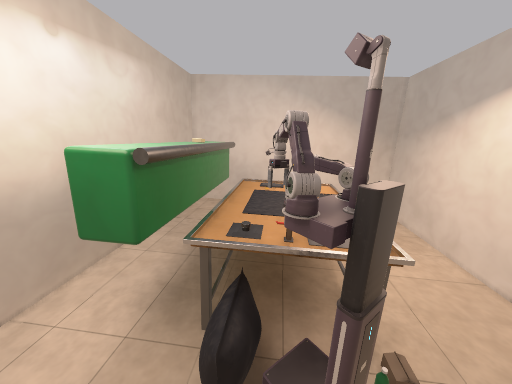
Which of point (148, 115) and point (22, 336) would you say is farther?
point (148, 115)

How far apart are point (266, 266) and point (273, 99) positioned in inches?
139.74

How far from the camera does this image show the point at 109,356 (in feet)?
4.908

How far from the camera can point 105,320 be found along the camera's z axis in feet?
5.835

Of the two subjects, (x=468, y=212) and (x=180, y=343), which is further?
(x=468, y=212)

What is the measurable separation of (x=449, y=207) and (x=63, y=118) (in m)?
4.766

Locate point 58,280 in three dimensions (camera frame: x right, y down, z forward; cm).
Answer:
(-194.0, 86.9, 211.7)

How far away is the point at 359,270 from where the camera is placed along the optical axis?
30.00 inches

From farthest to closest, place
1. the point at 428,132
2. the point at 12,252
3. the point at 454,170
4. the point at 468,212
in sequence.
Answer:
the point at 428,132 → the point at 454,170 → the point at 468,212 → the point at 12,252

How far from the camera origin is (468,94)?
2860mm

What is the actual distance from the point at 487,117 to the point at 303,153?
322.9cm

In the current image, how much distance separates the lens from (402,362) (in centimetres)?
142.0

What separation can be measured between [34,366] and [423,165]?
5102 mm

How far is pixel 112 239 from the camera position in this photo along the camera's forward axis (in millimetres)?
1383

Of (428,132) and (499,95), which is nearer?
(499,95)

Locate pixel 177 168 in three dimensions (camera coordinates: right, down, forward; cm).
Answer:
(-66.6, -19.9, 182.8)

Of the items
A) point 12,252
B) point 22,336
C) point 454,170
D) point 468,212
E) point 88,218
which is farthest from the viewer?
point 454,170

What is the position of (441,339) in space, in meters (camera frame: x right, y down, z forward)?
(1.496, 1.190, 1.738)

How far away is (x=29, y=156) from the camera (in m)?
1.799

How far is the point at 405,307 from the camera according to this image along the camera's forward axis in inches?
81.17

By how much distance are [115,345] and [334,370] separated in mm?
1564

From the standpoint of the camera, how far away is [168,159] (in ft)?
4.986

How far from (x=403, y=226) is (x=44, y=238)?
517.3 cm
